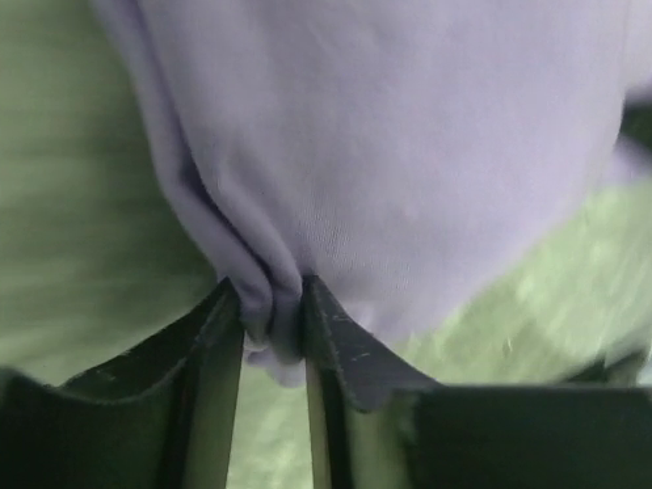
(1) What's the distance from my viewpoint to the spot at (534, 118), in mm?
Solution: 191
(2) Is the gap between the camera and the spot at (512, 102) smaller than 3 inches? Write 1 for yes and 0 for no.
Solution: 0
